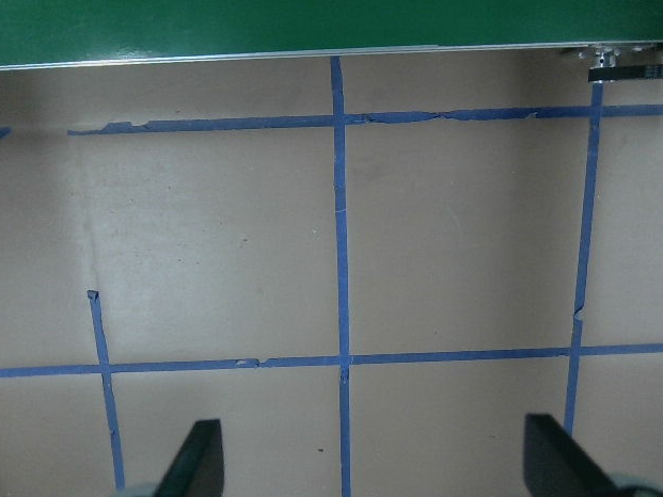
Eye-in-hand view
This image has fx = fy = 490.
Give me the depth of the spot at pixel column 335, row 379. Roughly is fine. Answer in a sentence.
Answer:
It's about 20 inches away.
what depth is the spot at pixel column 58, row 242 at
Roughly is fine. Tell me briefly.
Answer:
Estimated at 19 inches.
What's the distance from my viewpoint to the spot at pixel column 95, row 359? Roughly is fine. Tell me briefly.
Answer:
About 20 inches from the camera.
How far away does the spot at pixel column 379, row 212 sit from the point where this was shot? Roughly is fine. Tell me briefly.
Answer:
About 19 inches from the camera.
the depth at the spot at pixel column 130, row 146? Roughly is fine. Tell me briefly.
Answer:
Maybe 18 inches.
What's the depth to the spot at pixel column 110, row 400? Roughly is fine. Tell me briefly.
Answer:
Maybe 20 inches.
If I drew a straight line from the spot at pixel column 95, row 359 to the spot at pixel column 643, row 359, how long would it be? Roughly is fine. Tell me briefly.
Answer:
Best guess: 22 inches.
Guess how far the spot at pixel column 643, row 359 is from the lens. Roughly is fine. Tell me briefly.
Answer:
About 20 inches.
